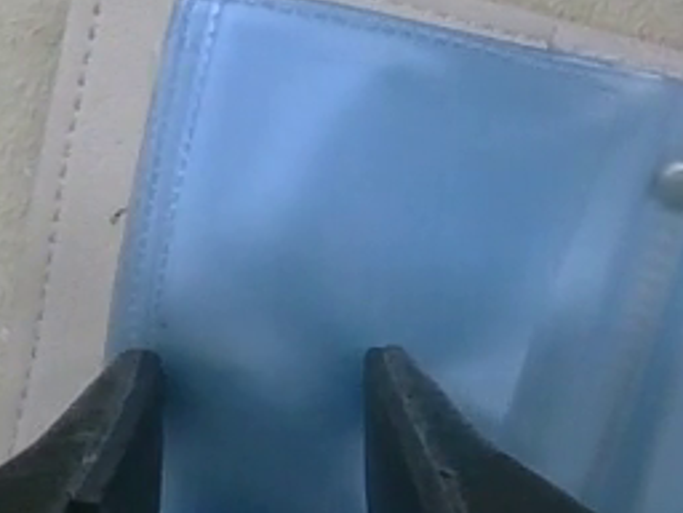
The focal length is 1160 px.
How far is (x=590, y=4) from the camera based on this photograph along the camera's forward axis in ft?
0.49

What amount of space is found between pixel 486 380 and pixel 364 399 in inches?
0.89

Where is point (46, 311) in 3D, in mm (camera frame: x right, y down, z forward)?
(-40, 7, 155)

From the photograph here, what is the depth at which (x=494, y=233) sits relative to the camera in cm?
15.3

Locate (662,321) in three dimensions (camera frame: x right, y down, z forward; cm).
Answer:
(4.2, 0.9, 15.6)

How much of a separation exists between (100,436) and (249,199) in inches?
1.99

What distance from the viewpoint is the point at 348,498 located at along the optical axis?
0.16m

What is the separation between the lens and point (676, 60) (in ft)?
0.49

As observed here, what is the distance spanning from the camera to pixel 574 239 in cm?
15.3

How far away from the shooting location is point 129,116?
15.0 cm

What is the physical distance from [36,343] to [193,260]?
2.5 cm

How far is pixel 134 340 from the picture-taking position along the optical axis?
0.510 ft

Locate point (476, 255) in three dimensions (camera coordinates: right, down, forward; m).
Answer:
(0.017, 0.000, 0.153)

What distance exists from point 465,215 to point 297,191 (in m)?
0.02

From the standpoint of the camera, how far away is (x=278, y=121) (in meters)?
0.15

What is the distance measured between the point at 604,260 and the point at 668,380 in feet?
0.06

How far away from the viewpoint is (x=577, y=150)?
15.1cm

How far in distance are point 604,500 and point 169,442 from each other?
0.06 m
